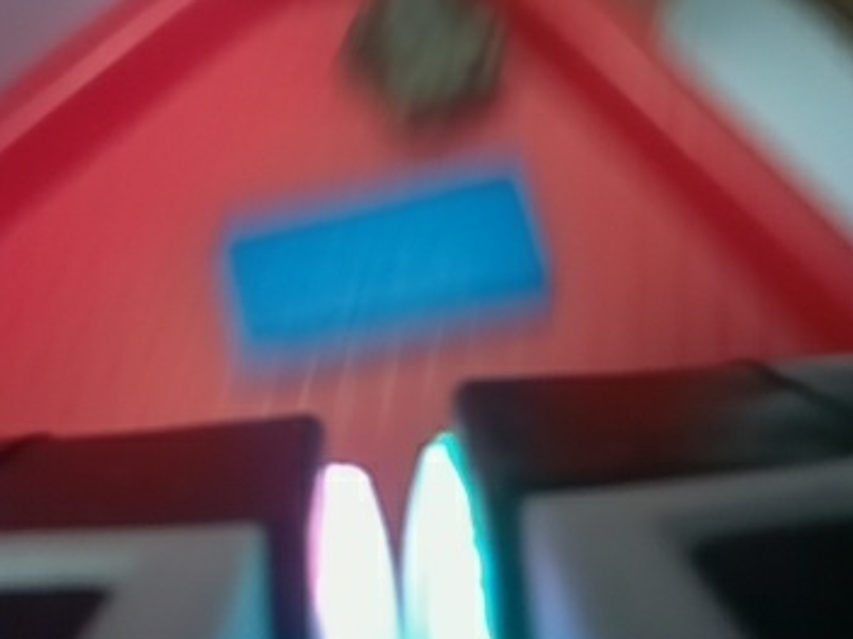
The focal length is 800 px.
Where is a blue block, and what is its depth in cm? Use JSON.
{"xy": [401, 262], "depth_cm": 15.2}
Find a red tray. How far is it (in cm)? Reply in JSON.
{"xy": [25, 286], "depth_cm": 16.9}
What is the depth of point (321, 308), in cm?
15.2
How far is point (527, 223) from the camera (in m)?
0.152
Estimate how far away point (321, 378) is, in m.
0.161
